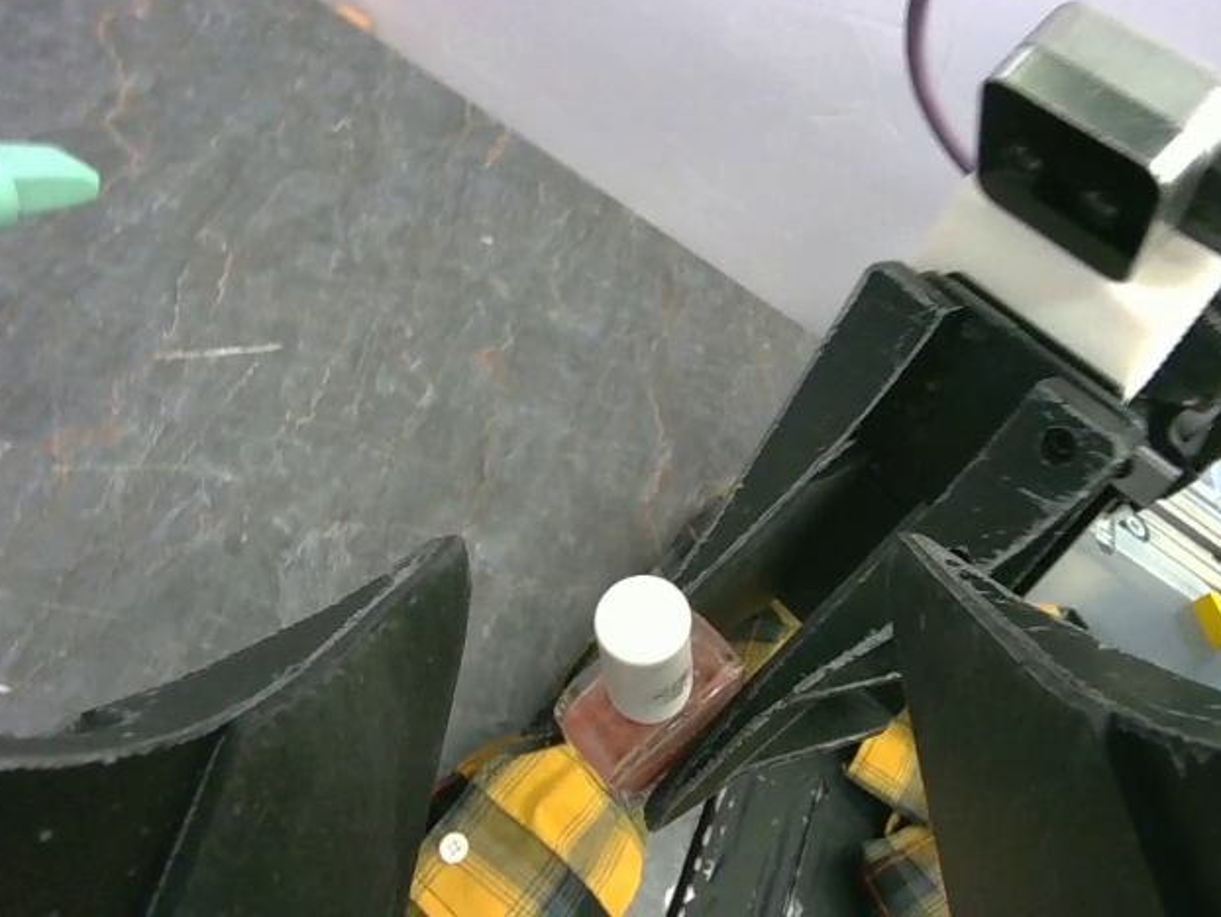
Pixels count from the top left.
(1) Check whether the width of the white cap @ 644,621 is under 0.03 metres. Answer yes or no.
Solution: Yes.
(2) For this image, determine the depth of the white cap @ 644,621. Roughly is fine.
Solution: 14 centimetres.
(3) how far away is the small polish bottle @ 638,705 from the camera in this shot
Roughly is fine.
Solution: 15 centimetres.
